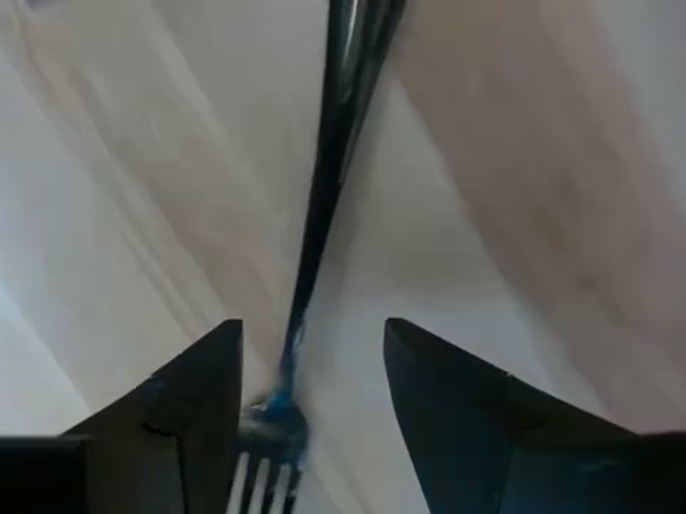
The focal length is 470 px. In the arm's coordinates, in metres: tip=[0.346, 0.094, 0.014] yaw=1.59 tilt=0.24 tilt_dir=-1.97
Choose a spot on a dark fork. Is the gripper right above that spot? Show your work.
Dark fork: pixel (315, 214)
Where the gripper would land: (331, 304)
Error right in the image: about -0.004 m
Error up in the image: about 0.026 m
Image right, in the arm's axes = (cos(yaw), sin(yaw)) = (cos(1.59), sin(1.59)) = (-0.019, 1.000)
Image up, in the arm's axes = (-sin(yaw), cos(yaw)) = (-1.000, -0.019)
Move = error right * image right + error up * image up = -0.004 * (-0.019, 1.000) + 0.026 * (-1.000, -0.019) = (-0.026, -0.004) m
New position = tip + move = (0.346, 0.094) + (-0.026, -0.004) = (0.320, 0.090) m
Distance to move = sqrt((-0.026)^2 + (-0.004)^2) = 0.026 m
Lined up (within 0.02 m)? 0.026 >= 0.02, so no
